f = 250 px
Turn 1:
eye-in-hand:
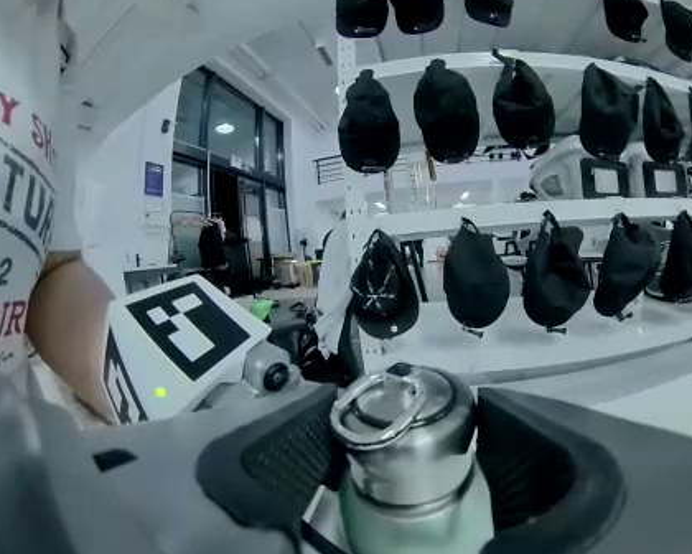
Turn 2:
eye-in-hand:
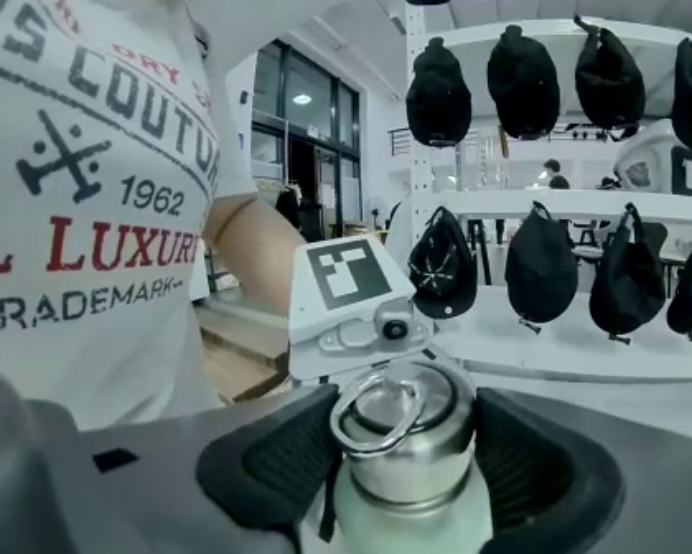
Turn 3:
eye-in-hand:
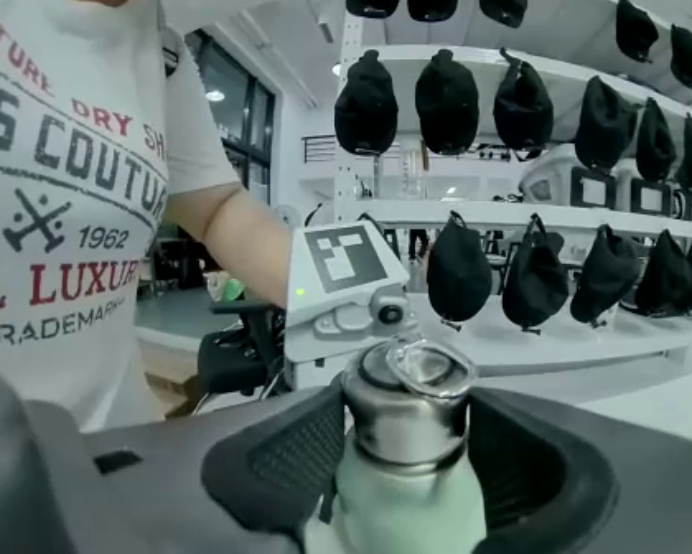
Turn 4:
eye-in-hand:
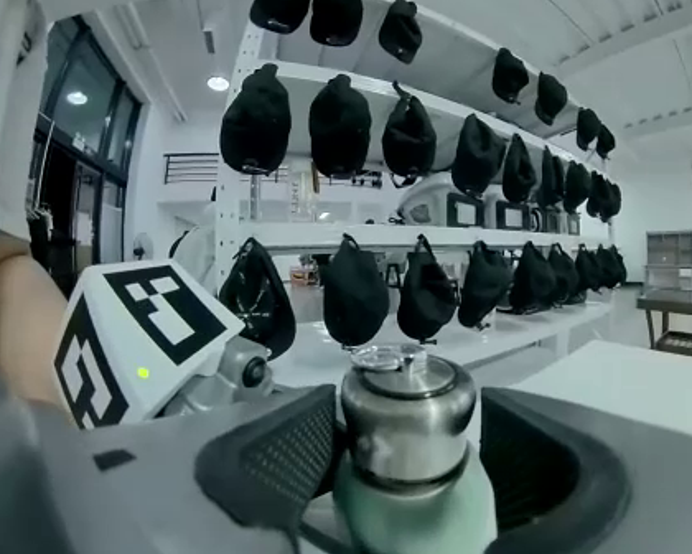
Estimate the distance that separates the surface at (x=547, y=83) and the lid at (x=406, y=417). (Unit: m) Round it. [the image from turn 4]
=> approx 1.38 m
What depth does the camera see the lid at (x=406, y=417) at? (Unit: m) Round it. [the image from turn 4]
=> Depth: 0.09 m.
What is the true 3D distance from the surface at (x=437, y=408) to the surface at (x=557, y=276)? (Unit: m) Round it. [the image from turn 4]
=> Just about 0.98 m.
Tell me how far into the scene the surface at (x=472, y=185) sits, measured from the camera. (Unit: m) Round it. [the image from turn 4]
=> Depth: 0.65 m.
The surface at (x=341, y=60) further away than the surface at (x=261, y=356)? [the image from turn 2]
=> yes
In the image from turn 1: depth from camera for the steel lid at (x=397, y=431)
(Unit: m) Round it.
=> Around 0.08 m.
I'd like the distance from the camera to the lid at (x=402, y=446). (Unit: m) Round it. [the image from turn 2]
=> It's about 0.07 m away.
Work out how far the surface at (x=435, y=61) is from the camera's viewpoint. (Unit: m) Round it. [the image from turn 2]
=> Its depth is about 0.37 m.
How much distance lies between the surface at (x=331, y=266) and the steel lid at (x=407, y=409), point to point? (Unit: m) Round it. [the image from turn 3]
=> roughly 0.11 m
